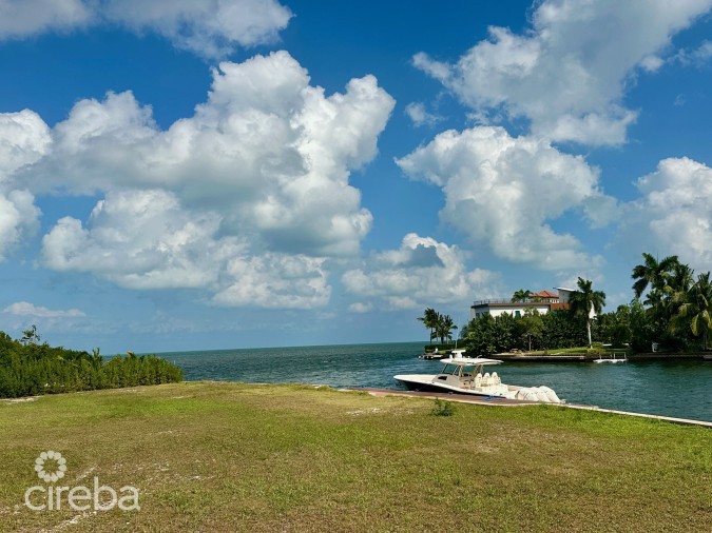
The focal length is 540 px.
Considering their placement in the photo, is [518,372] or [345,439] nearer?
[345,439]

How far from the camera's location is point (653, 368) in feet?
209

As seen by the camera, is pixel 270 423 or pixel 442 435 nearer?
pixel 442 435

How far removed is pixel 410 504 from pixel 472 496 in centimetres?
121

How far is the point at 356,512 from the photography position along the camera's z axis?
30.8 ft

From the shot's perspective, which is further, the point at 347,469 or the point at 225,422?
the point at 225,422

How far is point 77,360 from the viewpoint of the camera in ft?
128

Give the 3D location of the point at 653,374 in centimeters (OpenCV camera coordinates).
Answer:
(3073, 1117, 5534)

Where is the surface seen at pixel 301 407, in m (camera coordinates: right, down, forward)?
(-2.42, 6.22, 23.66)

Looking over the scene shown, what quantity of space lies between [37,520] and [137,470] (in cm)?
334

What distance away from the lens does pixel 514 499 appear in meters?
9.82

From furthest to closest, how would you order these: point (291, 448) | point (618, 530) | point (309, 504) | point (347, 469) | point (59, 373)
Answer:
point (59, 373)
point (291, 448)
point (347, 469)
point (309, 504)
point (618, 530)

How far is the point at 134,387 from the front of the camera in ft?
124

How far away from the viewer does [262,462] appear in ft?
42.7

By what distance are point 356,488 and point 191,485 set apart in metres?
3.52

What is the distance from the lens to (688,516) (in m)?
8.81

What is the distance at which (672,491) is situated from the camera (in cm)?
1003

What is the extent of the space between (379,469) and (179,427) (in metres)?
9.63

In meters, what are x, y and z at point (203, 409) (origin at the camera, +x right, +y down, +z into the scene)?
(-6.82, 6.37, 23.88)

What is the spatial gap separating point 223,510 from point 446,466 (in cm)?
519

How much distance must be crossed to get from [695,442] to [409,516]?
9390 millimetres

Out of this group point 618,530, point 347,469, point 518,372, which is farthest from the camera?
point 518,372

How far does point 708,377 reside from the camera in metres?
47.7
